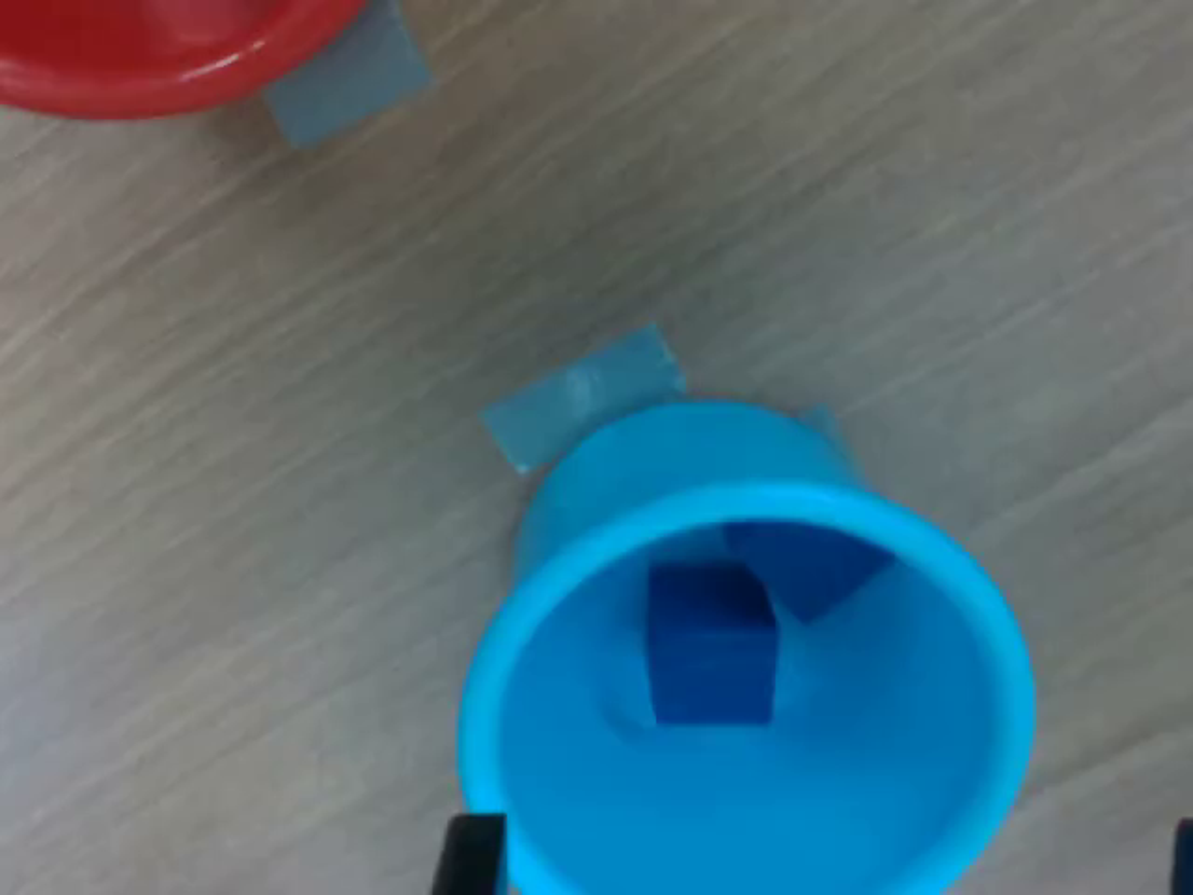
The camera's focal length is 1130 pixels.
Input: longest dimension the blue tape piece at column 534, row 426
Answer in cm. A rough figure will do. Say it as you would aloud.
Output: Four centimetres.
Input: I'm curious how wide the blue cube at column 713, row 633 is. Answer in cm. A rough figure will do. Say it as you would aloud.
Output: Three centimetres.
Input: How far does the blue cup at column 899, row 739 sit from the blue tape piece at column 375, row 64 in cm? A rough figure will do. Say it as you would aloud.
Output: Seventeen centimetres.
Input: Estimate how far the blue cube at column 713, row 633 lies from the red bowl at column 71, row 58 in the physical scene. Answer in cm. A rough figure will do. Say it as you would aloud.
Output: Sixteen centimetres.
